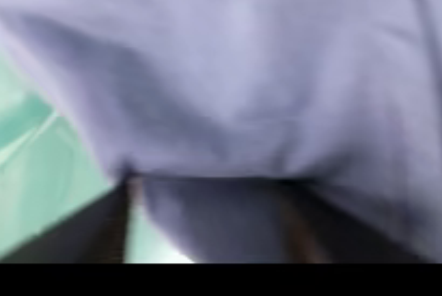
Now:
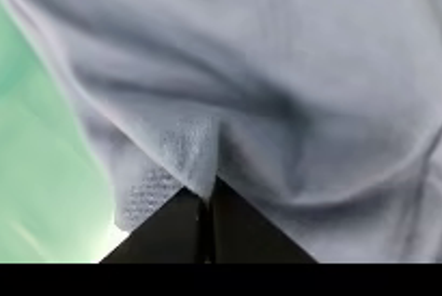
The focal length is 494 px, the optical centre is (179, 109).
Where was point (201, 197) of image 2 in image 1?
on the gripper
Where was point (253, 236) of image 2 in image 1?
on the gripper
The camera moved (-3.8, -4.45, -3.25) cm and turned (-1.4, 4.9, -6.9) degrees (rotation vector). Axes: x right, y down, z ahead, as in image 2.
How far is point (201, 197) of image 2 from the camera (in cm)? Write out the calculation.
Same point in image 1: it moves with the camera, so can't triangulate
Depth by eye ≈ 14.6 cm
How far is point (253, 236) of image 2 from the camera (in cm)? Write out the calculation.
Same point in image 1: it moves with the camera, so can't triangulate
Depth by eye ≈ 11.8 cm
